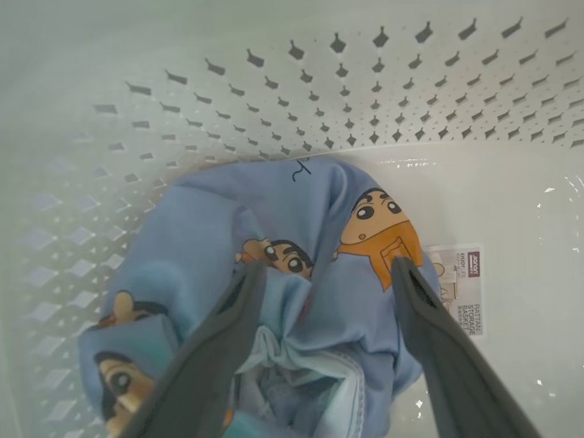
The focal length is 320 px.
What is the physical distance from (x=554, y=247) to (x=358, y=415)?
0.140 meters

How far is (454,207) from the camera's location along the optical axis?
166 millimetres

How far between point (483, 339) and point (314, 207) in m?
0.126

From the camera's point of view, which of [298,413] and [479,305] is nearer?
[298,413]

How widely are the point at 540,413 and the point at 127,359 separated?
0.214 m

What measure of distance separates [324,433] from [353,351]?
0.103 ft

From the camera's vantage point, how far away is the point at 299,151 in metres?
0.153

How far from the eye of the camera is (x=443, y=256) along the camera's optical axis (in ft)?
0.558

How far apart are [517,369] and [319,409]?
0.131 m

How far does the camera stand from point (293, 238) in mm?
151

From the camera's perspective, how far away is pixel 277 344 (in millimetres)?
125

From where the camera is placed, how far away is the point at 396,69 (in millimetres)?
91

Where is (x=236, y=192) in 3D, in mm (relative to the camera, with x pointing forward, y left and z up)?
(153, 25, 12)

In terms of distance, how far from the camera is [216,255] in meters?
0.133

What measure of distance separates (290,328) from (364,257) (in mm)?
45

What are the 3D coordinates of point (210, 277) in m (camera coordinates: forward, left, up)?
(0.127, 0.031, -0.023)

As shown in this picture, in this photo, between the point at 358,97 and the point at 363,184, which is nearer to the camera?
the point at 358,97

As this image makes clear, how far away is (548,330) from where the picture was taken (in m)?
0.160

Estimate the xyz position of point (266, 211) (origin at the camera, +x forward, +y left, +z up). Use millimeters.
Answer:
(153, 12, 3)

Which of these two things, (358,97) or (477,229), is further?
(477,229)

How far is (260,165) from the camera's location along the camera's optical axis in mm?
155
